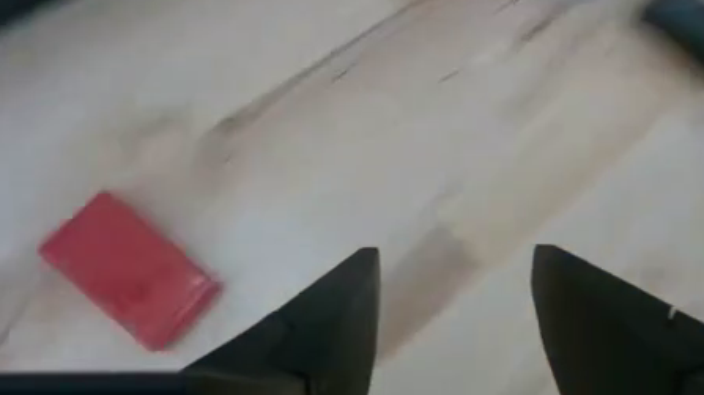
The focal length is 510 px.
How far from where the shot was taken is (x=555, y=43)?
0.275 meters

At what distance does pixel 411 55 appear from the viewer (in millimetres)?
269

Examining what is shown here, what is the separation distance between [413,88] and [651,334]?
0.706 ft

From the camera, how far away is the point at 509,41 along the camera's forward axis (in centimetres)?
27.4

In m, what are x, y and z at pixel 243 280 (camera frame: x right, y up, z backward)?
(-0.047, -0.037, -0.236)

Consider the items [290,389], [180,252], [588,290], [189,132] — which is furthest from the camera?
[189,132]

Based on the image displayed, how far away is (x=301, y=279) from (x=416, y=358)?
0.205 feet

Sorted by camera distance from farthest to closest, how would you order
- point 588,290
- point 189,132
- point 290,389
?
point 189,132 → point 588,290 → point 290,389

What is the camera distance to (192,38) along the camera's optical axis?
26.8 cm

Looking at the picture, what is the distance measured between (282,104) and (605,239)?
0.579 ft

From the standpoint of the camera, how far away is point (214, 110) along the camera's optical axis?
0.844ft

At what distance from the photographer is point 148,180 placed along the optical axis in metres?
0.247

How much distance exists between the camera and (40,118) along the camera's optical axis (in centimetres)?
25.4

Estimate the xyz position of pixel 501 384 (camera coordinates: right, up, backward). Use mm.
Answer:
(68, -85, -226)

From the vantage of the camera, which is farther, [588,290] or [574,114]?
[574,114]

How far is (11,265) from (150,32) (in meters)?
0.124

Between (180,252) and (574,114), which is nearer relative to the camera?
(180,252)

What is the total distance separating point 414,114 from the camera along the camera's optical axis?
0.260m

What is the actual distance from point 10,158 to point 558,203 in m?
0.259

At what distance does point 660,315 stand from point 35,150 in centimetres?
26.3

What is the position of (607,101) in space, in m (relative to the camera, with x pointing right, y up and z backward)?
(0.141, 0.053, -0.266)

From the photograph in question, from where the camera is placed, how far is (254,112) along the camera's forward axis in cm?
25.8

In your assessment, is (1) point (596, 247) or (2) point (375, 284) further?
(1) point (596, 247)
